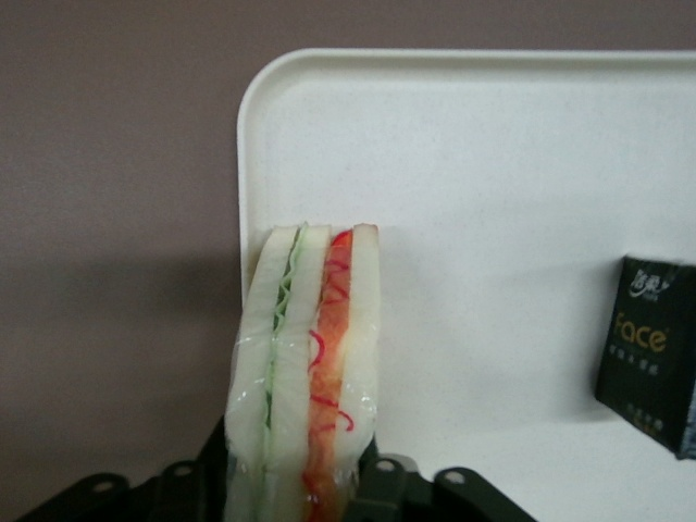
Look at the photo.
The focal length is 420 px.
From the camera, how far is the surface at x=210, y=332?
~20.7 cm
Estimate depth: the surface at x=187, y=124.
~19.8 cm
In this picture, how far from the camera is the surface at x=9, y=260?
~20.0 cm
What's the camera depth reading for the surface at x=583, y=319?
~21.1 cm
